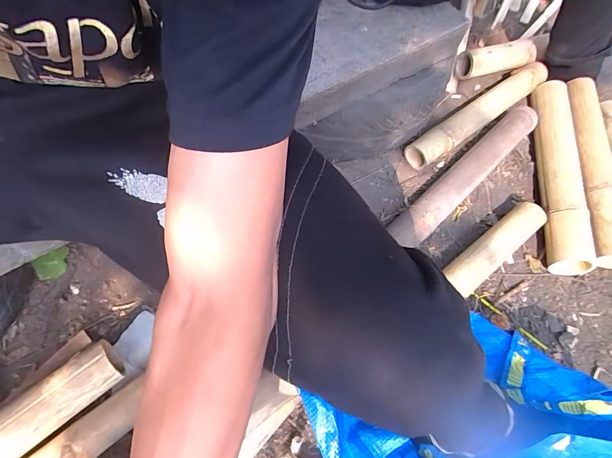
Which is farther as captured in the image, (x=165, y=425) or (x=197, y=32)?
(x=165, y=425)

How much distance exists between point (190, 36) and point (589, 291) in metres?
0.886

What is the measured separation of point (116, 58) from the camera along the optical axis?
0.791 ft

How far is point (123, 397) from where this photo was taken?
547mm

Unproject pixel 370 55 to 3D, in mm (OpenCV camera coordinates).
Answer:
(112, -301, 602)

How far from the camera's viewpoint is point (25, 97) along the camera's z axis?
11.95 inches

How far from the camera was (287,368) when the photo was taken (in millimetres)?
233

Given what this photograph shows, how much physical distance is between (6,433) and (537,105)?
4.014 feet

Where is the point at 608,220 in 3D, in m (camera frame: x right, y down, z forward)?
(0.632, -0.018, 0.727)

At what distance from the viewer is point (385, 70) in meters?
0.642

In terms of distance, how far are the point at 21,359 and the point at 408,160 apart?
883 mm

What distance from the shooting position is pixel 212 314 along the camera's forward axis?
210mm

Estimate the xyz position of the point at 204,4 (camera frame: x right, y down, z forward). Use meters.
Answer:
(-0.048, -0.107, 0.165)

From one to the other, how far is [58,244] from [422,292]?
20.52 inches

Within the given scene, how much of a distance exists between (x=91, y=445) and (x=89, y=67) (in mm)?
535

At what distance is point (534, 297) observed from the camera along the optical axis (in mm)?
728

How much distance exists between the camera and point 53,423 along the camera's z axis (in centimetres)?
51.1

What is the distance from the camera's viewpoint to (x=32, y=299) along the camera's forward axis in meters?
0.677

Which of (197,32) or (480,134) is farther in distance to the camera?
(480,134)

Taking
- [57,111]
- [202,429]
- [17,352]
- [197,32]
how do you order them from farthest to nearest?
[17,352], [57,111], [202,429], [197,32]

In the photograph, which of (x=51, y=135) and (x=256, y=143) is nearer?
(x=256, y=143)

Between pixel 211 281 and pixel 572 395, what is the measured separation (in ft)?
1.908

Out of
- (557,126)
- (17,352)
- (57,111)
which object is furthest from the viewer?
(557,126)
